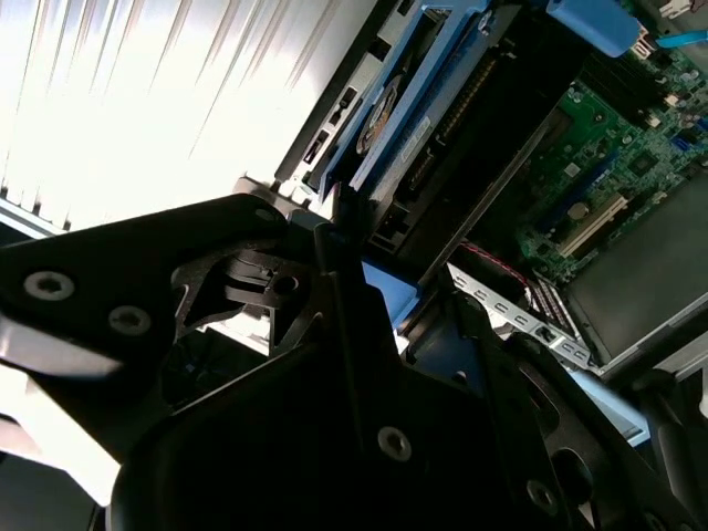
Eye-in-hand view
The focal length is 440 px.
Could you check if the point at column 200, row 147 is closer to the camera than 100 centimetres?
Yep.
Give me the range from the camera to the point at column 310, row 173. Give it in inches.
Around 12.4 inches.
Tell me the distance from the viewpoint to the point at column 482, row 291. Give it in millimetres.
Around 351 millimetres.
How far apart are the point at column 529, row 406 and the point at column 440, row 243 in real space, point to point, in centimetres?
Around 5.7 centimetres.
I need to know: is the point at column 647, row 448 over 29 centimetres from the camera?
Yep.
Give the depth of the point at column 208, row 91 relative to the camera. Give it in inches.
Around 17.9 inches.
